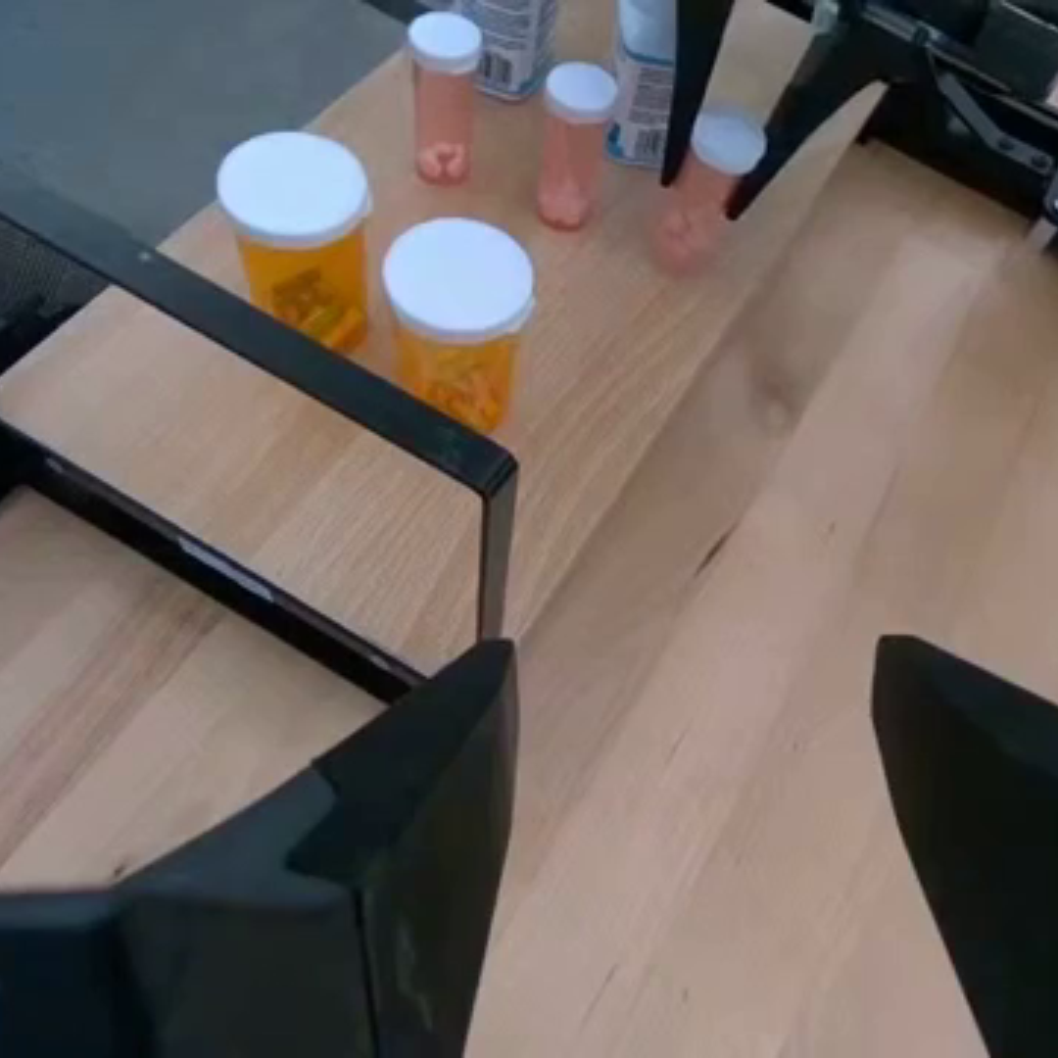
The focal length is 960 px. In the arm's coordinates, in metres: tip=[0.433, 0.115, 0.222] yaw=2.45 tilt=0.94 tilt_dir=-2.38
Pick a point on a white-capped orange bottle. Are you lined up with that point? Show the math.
White-capped orange bottle: pixel (727, 133)
Where the gripper would land if it went straight down: (540, 966)
Offset right in the image: about 0.041 m
Offset up in the image: about 0.253 m
Image right, in the arm's axes = (cos(yaw), sin(yaw)) = (cos(2.45), sin(2.45)) = (-0.770, 0.638)
Image up, in the arm's axes = (-sin(yaw), cos(yaw)) = (-0.638, -0.770)
Move = offset right * image right + offset up * image up = 0.041 * (-0.770, 0.638) + 0.253 * (-0.638, -0.770) = (-0.193, -0.169) m
New position = tip + move = (0.433, 0.115) + (-0.193, -0.169) = (0.240, -0.054) m
Distance to move = sqrt((-0.193)^2 + (-0.169)^2) = 0.257 m
Lined up (within 0.02 m)? 0.257 >= 0.02, so no
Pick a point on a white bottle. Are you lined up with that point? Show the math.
White bottle: pixel (636, 57)
Where the gripper would land if it went straight down: (540, 966)
Offset right in the image: about 0.011 m
Offset up in the image: about 0.319 m
Image right, in the arm's axes = (cos(yaw), sin(yaw)) = (cos(2.45), sin(2.45)) = (-0.770, 0.638)
Image up, in the arm's axes = (-sin(yaw), cos(yaw)) = (-0.638, -0.770)
Move = offset right * image right + offset up * image up = 0.011 * (-0.770, 0.638) + 0.319 * (-0.638, -0.770) = (-0.212, -0.239) m
New position = tip + move = (0.433, 0.115) + (-0.212, -0.239) = (0.221, -0.124) m
Distance to move = sqrt((-0.212)^2 + (-0.239)^2) = 0.319 m
Lined up (within 0.02 m)? 0.319 >= 0.02, so no
